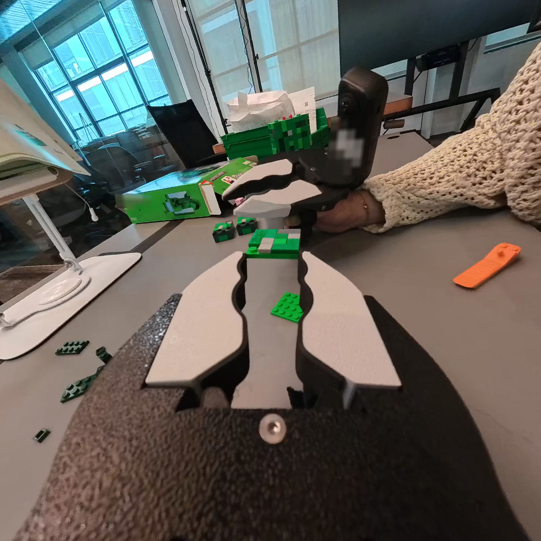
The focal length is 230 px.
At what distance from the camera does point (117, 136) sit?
3.480 metres

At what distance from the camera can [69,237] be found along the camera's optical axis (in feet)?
8.500

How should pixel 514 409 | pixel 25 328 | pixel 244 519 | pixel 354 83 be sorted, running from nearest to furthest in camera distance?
pixel 244 519 < pixel 514 409 < pixel 354 83 < pixel 25 328

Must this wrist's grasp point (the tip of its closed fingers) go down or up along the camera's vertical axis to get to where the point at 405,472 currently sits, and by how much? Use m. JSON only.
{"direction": "down", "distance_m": 0.048}

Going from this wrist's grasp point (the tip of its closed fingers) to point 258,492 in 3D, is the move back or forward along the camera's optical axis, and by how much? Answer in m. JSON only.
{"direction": "back", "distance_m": 0.103}

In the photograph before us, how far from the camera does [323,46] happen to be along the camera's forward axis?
126.61 inches

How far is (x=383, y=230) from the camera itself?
0.298 m

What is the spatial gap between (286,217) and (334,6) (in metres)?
4.430

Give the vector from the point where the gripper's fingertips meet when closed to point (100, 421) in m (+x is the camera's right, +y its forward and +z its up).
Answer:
(-0.041, -0.090, -0.045)

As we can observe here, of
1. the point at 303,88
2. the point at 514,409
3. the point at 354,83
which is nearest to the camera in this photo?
the point at 514,409

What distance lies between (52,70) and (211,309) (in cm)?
665.4

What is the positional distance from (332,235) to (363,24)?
111.98 inches

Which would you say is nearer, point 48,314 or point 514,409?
point 514,409

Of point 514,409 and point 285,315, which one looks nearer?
point 514,409

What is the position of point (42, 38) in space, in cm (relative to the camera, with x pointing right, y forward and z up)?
(-372.6, 371.2, 379.9)

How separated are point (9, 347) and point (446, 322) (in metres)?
0.478

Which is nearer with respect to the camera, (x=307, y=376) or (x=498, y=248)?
(x=307, y=376)

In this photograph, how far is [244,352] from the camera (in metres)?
0.072

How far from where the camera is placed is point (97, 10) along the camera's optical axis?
341.5 centimetres

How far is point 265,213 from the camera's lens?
0.737 ft

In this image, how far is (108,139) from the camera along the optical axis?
346.5 centimetres

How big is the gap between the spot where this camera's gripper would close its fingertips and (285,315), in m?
0.094

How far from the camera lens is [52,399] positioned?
20.7cm

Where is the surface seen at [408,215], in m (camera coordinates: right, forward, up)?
(0.180, 0.297, 0.072)

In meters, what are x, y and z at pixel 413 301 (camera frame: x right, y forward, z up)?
(0.128, 0.203, -0.027)

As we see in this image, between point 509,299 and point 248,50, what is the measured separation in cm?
460.9

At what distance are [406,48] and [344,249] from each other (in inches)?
113.07
